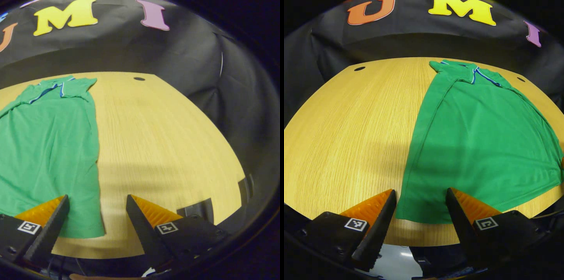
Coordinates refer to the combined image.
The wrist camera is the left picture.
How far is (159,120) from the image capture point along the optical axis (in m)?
0.303

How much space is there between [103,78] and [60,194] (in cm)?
52.6

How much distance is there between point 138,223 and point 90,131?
201mm

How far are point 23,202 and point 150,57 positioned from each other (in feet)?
2.619

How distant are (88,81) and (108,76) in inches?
5.34

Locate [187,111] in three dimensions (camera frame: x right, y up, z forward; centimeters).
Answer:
(16.1, 10.4, 38.1)

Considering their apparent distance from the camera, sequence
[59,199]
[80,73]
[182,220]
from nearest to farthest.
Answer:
[182,220], [59,199], [80,73]

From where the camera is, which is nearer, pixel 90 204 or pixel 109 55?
pixel 90 204

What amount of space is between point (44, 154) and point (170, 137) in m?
0.251

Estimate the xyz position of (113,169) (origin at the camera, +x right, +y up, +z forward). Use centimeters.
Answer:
(-3.9, -5.2, 18.4)

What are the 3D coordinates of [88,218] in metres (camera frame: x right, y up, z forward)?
(-0.055, -0.115, 0.119)

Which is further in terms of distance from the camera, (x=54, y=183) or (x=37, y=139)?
(x=37, y=139)

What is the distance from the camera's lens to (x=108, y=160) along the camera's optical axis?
0.636 ft

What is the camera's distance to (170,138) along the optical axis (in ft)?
0.866

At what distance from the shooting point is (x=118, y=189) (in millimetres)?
163

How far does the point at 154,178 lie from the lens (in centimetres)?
19.0

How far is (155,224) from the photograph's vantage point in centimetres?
8.1

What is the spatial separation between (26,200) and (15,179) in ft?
0.171

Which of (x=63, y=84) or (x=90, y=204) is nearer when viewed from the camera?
(x=90, y=204)

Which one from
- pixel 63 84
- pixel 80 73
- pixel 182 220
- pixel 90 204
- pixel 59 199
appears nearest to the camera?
pixel 182 220

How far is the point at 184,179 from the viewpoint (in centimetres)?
20.1

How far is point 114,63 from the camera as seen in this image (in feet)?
1.758

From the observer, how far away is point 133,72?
2.012 ft
